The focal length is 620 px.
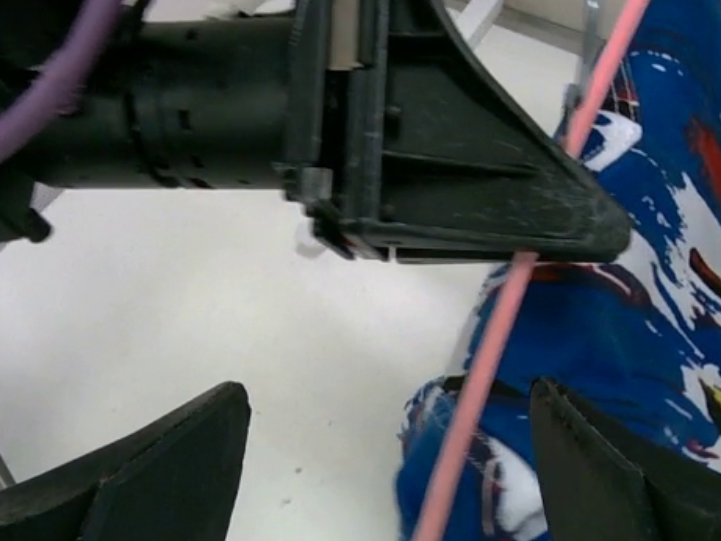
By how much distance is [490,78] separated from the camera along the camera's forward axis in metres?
0.189

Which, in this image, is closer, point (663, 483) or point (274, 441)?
point (663, 483)

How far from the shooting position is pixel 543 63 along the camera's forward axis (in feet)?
2.120

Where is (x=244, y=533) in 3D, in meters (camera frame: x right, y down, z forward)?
(-0.095, 0.218, 0.504)

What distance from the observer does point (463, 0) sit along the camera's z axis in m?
0.738

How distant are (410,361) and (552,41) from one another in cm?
38.4

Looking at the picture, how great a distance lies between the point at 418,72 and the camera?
0.196 meters

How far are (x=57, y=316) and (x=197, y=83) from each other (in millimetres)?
603

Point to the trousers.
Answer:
(642, 324)

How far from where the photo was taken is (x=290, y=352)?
57.9 centimetres

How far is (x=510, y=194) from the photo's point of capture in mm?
190

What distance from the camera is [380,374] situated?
0.532 metres

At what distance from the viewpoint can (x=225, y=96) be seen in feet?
0.648

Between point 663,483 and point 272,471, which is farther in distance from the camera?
point 272,471

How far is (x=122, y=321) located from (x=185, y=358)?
10.4 centimetres

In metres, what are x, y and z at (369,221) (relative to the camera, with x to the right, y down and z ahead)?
(0.003, -0.014, 0.182)

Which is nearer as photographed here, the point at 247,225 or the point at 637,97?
the point at 637,97

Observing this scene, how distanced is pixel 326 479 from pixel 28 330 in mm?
422
